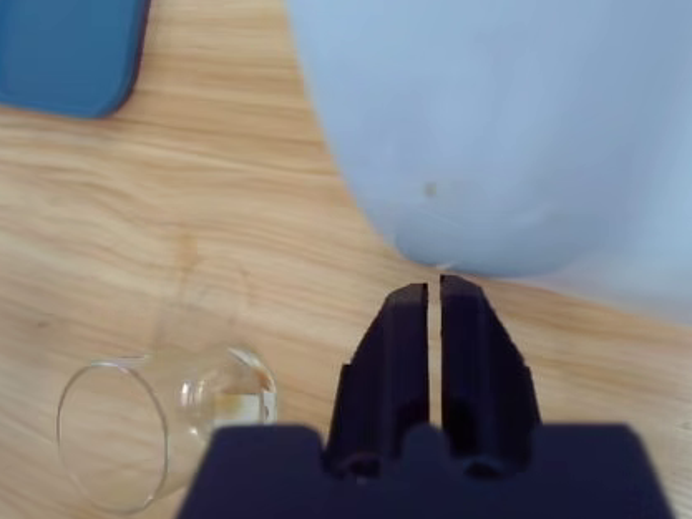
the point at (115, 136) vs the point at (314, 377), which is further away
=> The point at (115, 136)
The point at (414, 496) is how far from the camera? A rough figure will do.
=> Approximately 5 centimetres
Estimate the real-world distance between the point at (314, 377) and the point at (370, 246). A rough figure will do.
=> Approximately 8 centimetres
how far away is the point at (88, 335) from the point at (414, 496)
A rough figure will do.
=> Approximately 38 centimetres
